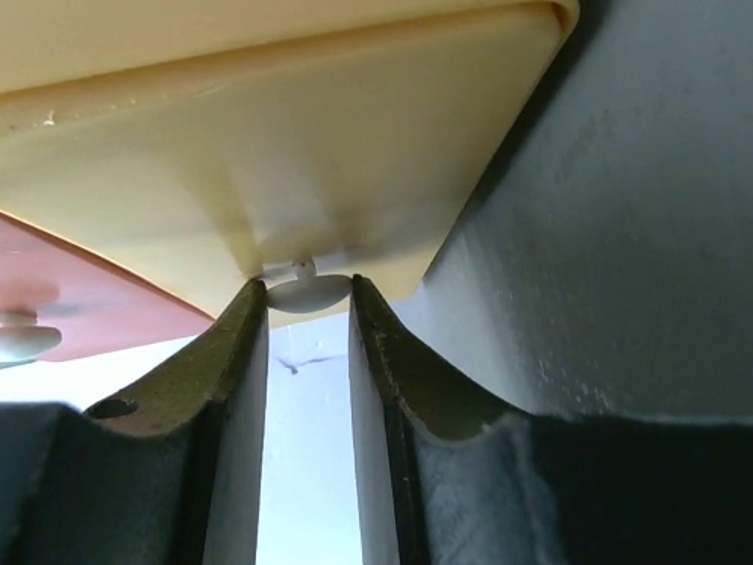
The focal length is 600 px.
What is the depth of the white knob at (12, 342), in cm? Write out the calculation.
Actual size: about 1.2 cm
Endpoints: (12, 311), (12, 361)
Size in pixels = 361 - 311 = 50 px
Distance = focal length * actual size / size in pixels = 600 * 1.2 / 50 = 14.4 cm
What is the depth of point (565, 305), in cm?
9.1
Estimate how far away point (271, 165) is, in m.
0.078
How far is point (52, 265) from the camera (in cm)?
11.0
